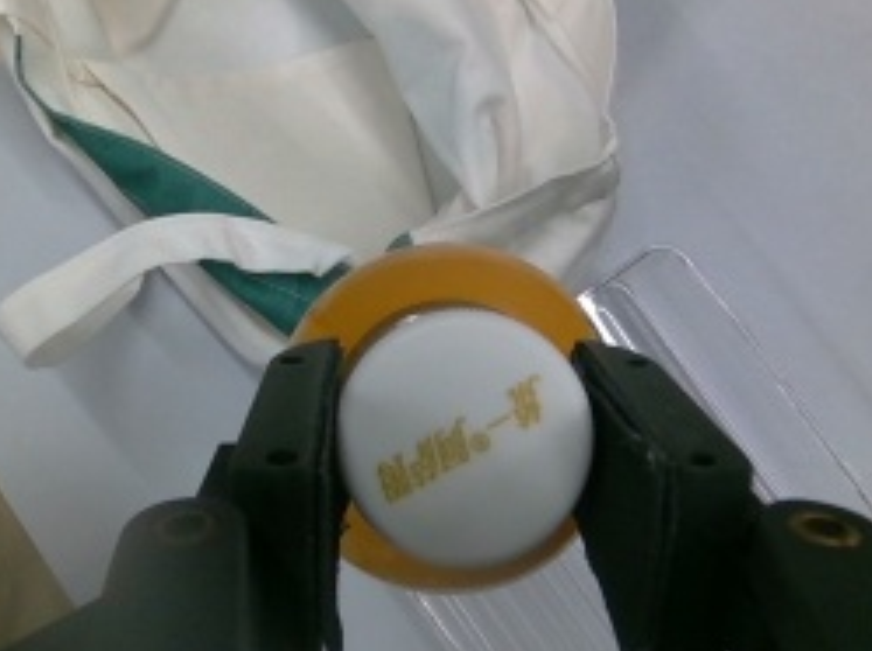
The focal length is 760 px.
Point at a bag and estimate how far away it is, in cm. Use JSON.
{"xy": [320, 99], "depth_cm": 36.3}
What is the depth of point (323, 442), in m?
0.083
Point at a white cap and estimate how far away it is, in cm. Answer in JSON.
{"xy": [464, 407], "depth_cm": 8.8}
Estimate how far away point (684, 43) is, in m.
0.359
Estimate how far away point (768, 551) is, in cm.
6.6
